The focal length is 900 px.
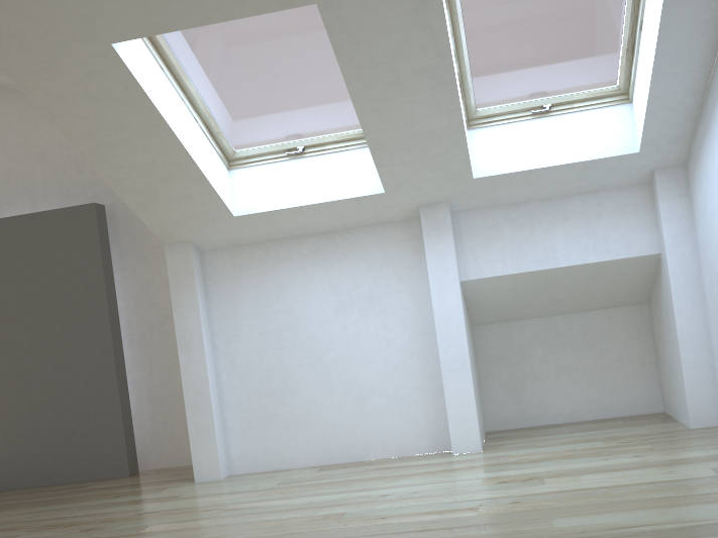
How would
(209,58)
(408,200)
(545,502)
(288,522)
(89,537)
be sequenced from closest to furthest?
(545,502) < (288,522) < (89,537) < (209,58) < (408,200)

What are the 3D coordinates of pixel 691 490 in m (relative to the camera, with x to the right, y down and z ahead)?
(1.51, 1.00, 4.01)

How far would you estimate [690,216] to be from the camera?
19.3 ft

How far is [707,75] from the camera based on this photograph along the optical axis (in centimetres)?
504

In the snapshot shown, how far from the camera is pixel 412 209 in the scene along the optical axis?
20.4 feet

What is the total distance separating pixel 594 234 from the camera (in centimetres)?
613

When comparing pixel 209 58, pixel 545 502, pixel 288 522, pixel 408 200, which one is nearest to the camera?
pixel 545 502

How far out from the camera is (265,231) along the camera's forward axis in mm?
6374

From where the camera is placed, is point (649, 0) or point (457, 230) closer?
point (649, 0)

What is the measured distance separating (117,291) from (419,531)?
4.45 metres

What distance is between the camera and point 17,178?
25.5ft

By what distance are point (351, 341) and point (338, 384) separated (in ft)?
1.04

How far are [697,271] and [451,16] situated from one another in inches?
92.5

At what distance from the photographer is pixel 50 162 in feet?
25.4

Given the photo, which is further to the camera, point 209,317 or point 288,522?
point 209,317

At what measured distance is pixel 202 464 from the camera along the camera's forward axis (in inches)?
249

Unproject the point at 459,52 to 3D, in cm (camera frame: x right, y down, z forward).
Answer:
(59, -125, 529)

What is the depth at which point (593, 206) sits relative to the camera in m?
6.14

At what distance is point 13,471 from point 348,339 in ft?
10.4

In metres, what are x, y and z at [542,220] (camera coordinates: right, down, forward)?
(1.26, -0.33, 6.19)

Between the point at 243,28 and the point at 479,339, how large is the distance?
10.4 ft

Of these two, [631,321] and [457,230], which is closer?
[457,230]

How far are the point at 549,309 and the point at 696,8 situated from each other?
2818 millimetres
